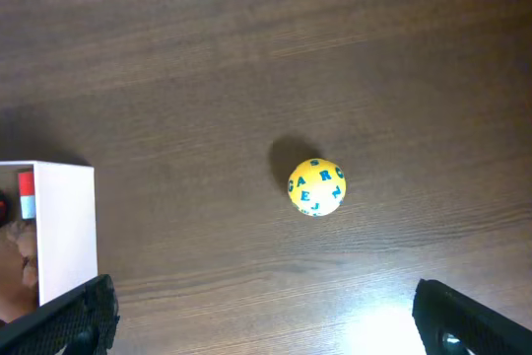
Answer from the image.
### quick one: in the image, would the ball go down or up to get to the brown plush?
down

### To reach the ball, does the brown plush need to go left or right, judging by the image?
right

